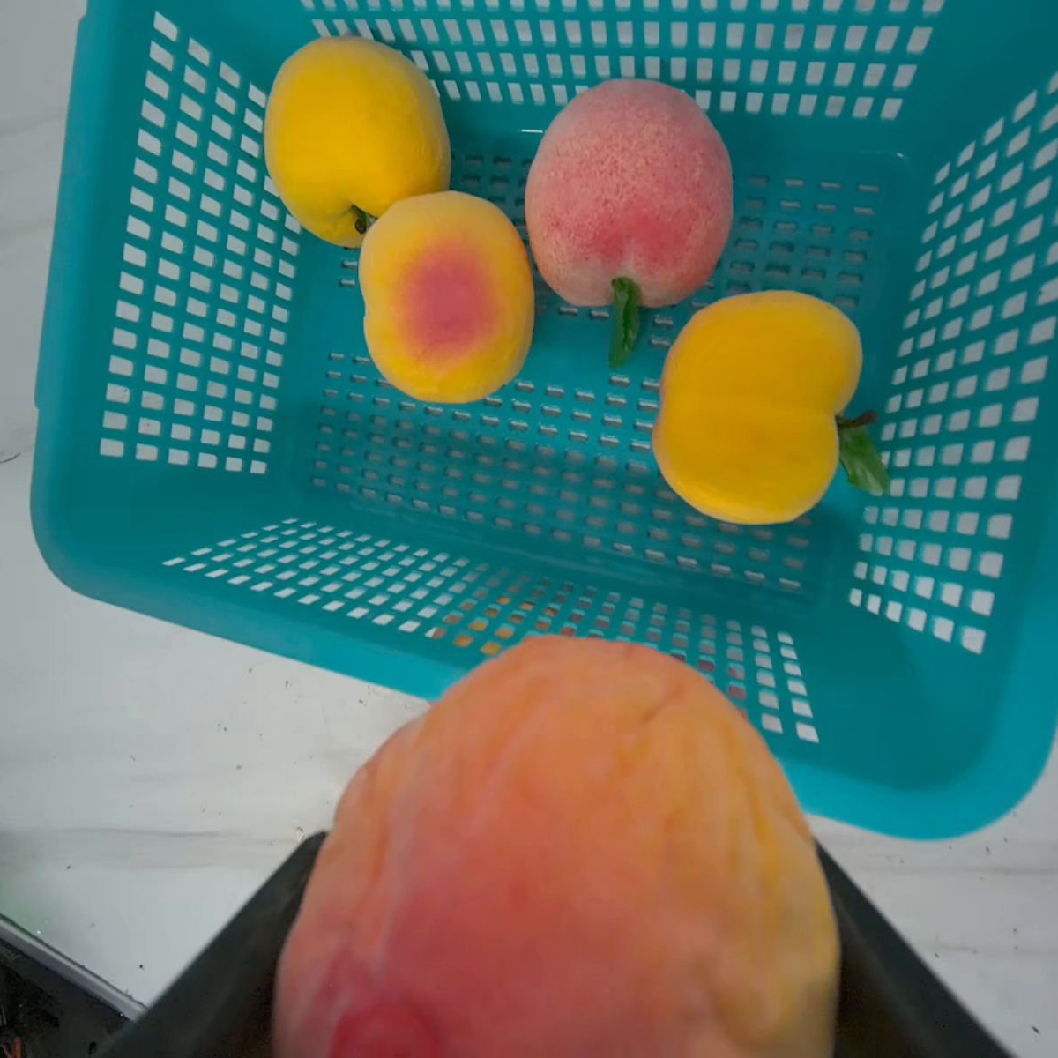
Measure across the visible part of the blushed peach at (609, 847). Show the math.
Physical span ≈ 5.8 cm
Endpoints: (324, 847), (815, 847)
Span in the image = 815 − 324 = 491 px
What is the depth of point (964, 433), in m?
0.194
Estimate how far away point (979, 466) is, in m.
0.185
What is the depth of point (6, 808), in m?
0.376
